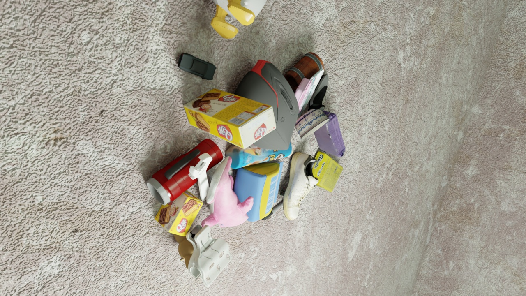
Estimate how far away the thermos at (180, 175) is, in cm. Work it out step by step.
Edges: (153, 195), (219, 147)
Actual span across the line of sight: about 21.2 cm
Span in pixels = sqrt((219 - 153)^2 + (195 - 147)^2) = 82 px
Focal length: about 380 px
Distance from the camera = focal length * actual span / span in pixels = 380 * 21.2 / 82 = 98.2 cm
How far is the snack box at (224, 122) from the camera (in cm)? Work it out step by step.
Edges: (185, 103), (270, 131)
Actual span across the line of sight: about 22.3 cm
Span in pixels = sqrt((270 - 185)^2 + (131 - 103)^2) = 89 px
Distance from the camera = focal length * actual span / span in pixels = 380 * 22.3 / 89 = 95.2 cm
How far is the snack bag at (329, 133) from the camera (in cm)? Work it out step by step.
Edges: (323, 110), (336, 156)
Actual span across the line of sight: about 17.5 cm
Span in pixels = sqrt((336 - 323)^2 + (156 - 110)^2) = 48 px
Distance from the camera = focal length * actual span / span in pixels = 380 * 17.5 / 48 = 138.5 cm
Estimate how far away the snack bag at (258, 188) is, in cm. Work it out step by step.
Edges: (257, 164), (257, 221)
Actual span across the line of sight: about 18.5 cm
Span in pixels = 221 - 164 = 57 px
Distance from the camera = focal length * actual span / span in pixels = 380 * 18.5 / 57 = 123.3 cm
